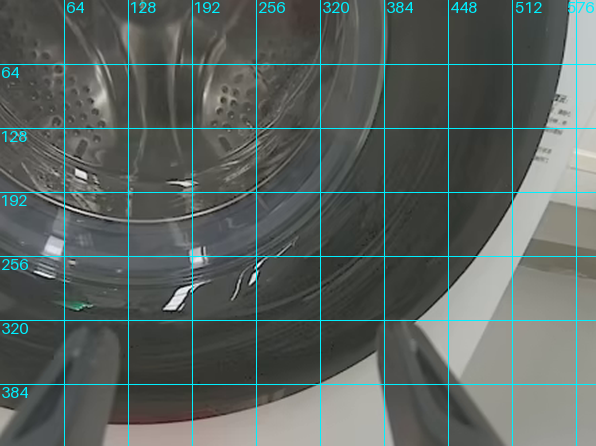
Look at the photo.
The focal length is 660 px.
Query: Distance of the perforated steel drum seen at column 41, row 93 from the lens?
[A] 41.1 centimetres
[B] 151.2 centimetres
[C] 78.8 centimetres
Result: A
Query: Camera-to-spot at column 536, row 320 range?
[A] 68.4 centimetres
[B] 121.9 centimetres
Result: B
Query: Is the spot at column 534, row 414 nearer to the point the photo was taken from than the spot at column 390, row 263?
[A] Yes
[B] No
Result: B
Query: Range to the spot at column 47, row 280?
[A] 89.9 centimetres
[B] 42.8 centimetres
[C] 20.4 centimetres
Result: B
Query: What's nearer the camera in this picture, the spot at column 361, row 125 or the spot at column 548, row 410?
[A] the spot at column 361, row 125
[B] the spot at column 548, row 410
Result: A
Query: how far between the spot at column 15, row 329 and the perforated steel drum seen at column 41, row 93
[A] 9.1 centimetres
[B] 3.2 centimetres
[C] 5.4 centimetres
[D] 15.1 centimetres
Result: D
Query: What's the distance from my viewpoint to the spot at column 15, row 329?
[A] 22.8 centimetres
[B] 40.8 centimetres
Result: B
